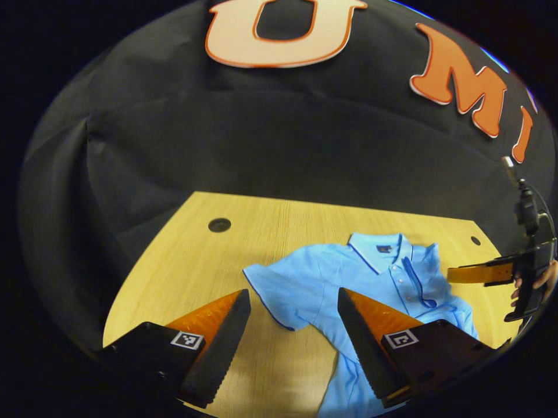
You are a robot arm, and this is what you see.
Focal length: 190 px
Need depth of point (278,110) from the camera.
Its depth is about 31.5 centimeters.
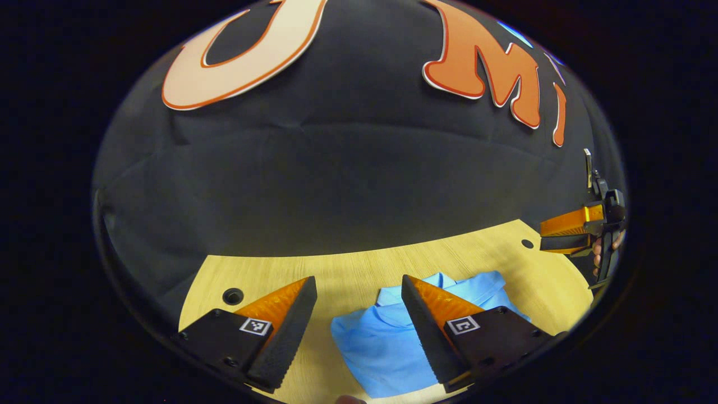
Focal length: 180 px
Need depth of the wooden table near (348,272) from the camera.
Its depth is about 37.1 centimeters.
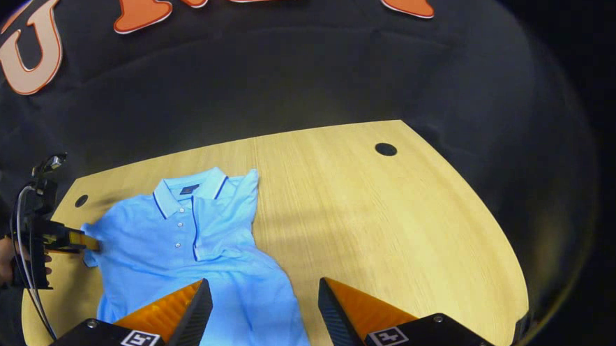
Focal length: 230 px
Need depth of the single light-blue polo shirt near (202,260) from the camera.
Its depth is about 26.3 centimeters.
